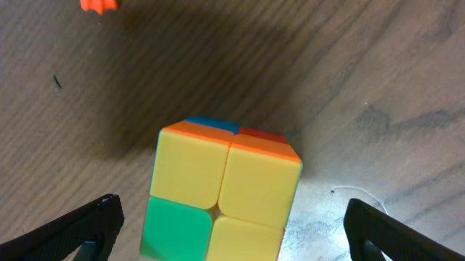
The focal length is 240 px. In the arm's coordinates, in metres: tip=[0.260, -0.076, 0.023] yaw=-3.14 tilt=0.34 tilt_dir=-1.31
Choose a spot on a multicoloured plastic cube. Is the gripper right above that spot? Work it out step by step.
Multicoloured plastic cube: at (228, 166)
Spot straight below the gripper: (229, 215)
Offset right in the picture ≈ 0.001 m
Offset up in the picture ≈ 0.024 m
Picture right, in the arm's axes = (cos(yaw), sin(yaw)) = (cos(-3.14), sin(-3.14)) = (-1.000, -0.002)
Picture up, in the arm's axes = (-sin(yaw), cos(yaw)) = (0.002, -1.000)
Move = offset right * picture right + offset up * picture up = 0.001 * (-1.000, -0.002) + 0.024 * (0.002, -1.000) = (-0.001, -0.024) m
New position = tip + move = (0.260, -0.076) + (-0.001, -0.024) = (0.259, -0.100) m
Distance to move = sqrt((-0.001)^2 + (-0.024)^2) = 0.024 m
Lined up (within 0.02 m)? 0.024 >= 0.02, so no
